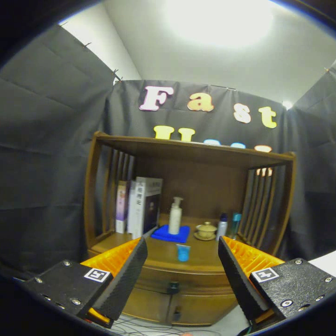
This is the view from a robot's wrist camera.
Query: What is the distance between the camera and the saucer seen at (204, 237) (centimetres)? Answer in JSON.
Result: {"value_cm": 53.2}
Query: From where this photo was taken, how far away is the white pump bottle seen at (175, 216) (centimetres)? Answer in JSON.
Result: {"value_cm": 57.2}
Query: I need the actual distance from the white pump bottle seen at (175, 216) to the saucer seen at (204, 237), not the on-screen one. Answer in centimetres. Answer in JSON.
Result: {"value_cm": 15.5}
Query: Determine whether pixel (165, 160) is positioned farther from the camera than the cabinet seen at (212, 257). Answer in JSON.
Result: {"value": true}
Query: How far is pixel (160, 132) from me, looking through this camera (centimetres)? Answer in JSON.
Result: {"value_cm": 130.3}
